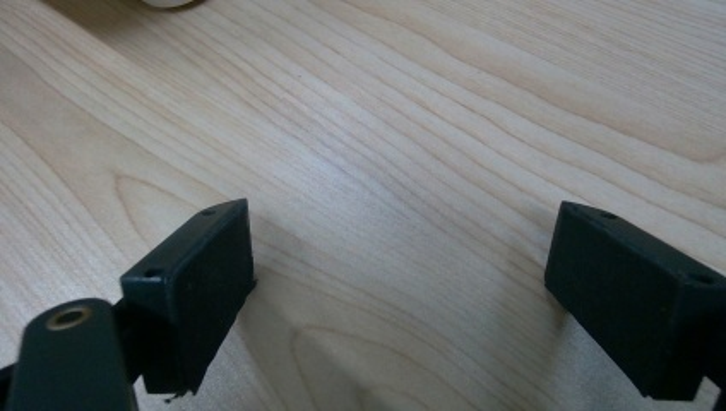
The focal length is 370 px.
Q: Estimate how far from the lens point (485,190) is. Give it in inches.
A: 4.5 in
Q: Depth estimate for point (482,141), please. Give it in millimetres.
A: 122 mm
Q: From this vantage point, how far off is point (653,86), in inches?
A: 5.2 in
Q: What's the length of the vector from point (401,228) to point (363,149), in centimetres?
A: 3.0 cm
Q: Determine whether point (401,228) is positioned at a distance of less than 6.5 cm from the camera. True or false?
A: false
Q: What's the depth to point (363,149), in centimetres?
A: 12.1 cm
